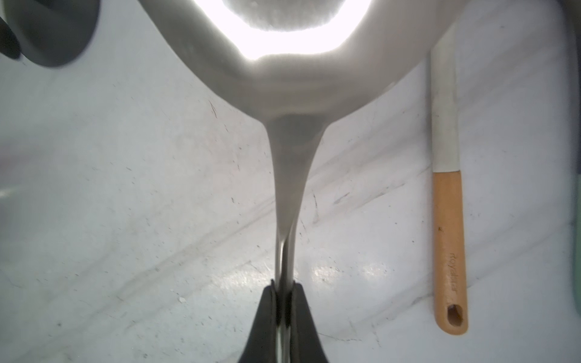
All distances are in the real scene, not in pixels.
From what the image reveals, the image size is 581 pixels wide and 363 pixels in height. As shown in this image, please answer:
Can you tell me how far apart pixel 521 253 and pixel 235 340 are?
0.885ft

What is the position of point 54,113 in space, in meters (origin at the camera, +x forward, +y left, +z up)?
(0.244, 0.274, 0.077)

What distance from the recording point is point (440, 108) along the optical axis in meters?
0.151

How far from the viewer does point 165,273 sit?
9.19 inches

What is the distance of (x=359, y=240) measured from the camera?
0.600ft

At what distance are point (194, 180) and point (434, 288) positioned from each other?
23.6cm

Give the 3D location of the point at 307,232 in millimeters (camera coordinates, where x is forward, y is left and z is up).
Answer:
(192, -24, -45)

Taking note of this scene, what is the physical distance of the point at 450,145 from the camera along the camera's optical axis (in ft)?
0.494

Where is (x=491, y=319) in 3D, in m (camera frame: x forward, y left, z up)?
(0.167, -0.173, -0.106)

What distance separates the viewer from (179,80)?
0.675 ft

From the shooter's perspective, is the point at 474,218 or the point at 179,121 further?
the point at 179,121

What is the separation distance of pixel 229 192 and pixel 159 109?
111mm

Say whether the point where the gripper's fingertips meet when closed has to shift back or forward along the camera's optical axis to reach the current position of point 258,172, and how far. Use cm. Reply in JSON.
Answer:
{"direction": "forward", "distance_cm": 10.2}

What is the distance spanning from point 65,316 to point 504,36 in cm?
54.4

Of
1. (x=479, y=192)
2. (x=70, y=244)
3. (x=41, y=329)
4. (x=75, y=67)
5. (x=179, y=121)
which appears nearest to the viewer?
(x=479, y=192)

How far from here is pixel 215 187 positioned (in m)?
0.209

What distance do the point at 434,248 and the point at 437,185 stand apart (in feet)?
0.155

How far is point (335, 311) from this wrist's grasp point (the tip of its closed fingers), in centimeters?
12.9

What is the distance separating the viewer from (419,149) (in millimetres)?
166

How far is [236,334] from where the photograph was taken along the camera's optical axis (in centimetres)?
22.1

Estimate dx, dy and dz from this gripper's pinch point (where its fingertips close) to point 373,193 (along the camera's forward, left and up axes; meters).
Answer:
(0.081, -0.079, 0.041)

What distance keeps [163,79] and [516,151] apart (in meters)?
0.312

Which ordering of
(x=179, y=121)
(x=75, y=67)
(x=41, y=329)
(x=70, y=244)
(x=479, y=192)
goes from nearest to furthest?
(x=479, y=192) < (x=179, y=121) < (x=75, y=67) < (x=70, y=244) < (x=41, y=329)

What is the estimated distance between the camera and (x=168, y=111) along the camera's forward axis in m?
0.212

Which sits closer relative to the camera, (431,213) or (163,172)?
(431,213)

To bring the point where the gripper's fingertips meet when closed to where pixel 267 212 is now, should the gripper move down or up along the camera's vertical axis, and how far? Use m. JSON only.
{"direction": "up", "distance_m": 0.023}

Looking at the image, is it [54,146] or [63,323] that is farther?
[63,323]
